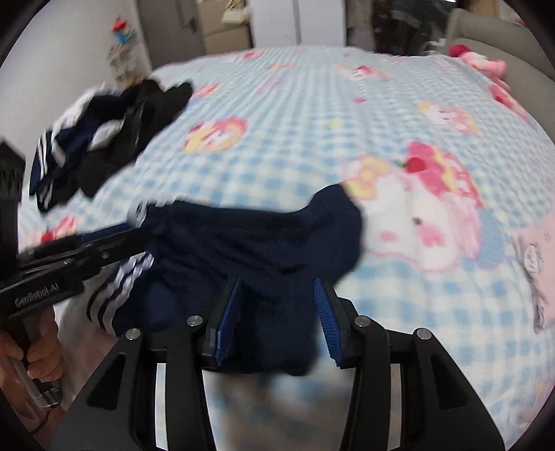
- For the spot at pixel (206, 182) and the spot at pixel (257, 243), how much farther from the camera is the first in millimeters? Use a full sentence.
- Compared with the spot at pixel (257, 243), the spot at pixel (206, 182) is farther from the lens by 75 mm.
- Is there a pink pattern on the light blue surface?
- Yes
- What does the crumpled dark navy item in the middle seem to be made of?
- Fabric
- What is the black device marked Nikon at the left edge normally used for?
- Taking photos
